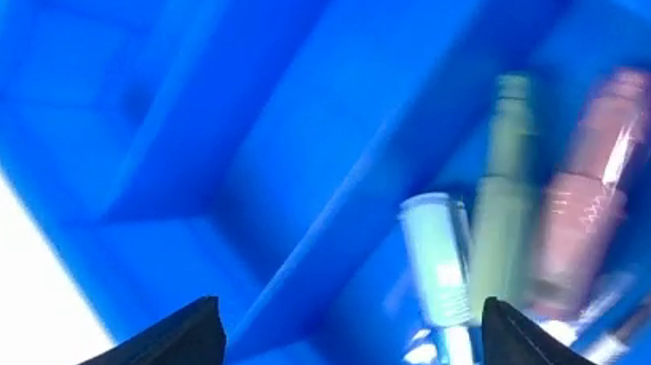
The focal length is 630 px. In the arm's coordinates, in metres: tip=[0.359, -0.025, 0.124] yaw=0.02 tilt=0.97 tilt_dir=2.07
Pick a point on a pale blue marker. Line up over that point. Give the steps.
Pale blue marker: at (441, 286)
Where the gripper would land: (483, 281)
Gap right in the image ~ -0.016 m
Gap up in the image ~ -0.003 m
Image right, in the arm's axes = (cos(yaw), sin(yaw)) = (cos(0.02), sin(0.02)) = (1.000, 0.020)
Image up, in the arm's axes = (-sin(yaw), cos(yaw)) = (-0.020, 1.000)
Move = gap right * image right + gap up * image up = -0.016 * (1.000, 0.020) + (-0.003) * (-0.020, 1.000) = (-0.016, -0.003) m
Target = tip + move = (0.359, -0.025) + (-0.016, -0.003) = (0.343, -0.028) m
Length of the move = sqrt((-0.016)**2 + (-0.003)**2) = 0.016 m
Lined up already (within 0.02 m)? 0.016 < 0.02, so yes
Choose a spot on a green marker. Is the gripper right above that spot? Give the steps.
Green marker: at (501, 200)
Where the gripper would land: (483, 281)
Gap right in the image ~ 0.006 m
Gap up in the image ~ 0.028 m
Image right, in the arm's axes = (cos(yaw), sin(yaw)) = (cos(0.02), sin(0.02)) = (1.000, 0.020)
Image up, in the arm's axes = (-sin(yaw), cos(yaw)) = (-0.020, 1.000)
Move = gap right * image right + gap up * image up = 0.006 * (1.000, 0.020) + 0.028 * (-0.020, 1.000) = (0.005, 0.028) m
Target = tip + move = (0.359, -0.025) + (0.005, 0.028) = (0.364, 0.003) m
Length of the move = sqrt(0.005**2 + 0.028**2) = 0.028 m
Lined up (within 0.02 m)? 0.028 >= 0.02, so no
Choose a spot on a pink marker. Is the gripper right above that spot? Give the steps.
Pink marker: at (589, 195)
Where the gripper would land: (483, 281)
Gap right in the image ~ 0.033 m
Gap up in the image ~ 0.029 m
Image right, in the arm's axes = (cos(yaw), sin(yaw)) = (cos(0.02), sin(0.02)) = (1.000, 0.020)
Image up, in the arm's axes = (-sin(yaw), cos(yaw)) = (-0.020, 1.000)
Move = gap right * image right + gap up * image up = 0.033 * (1.000, 0.020) + 0.029 * (-0.020, 1.000) = (0.032, 0.030) m
Target = tip + move = (0.359, -0.025) + (0.032, 0.030) = (0.391, 0.005) m
Length of the move = sqrt(0.032**2 + 0.030**2) = 0.044 m
Lined up (within 0.02 m)? 0.044 >= 0.02, so no
